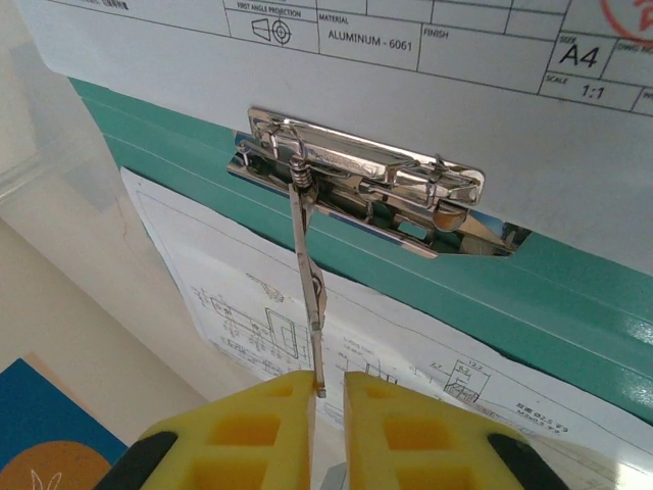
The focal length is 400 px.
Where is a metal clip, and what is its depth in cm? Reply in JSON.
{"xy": [411, 198], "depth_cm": 11.4}
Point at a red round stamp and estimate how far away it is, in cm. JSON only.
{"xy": [629, 17], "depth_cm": 6.3}
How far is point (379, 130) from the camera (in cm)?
10.5
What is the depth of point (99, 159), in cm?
23.0
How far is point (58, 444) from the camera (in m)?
0.62
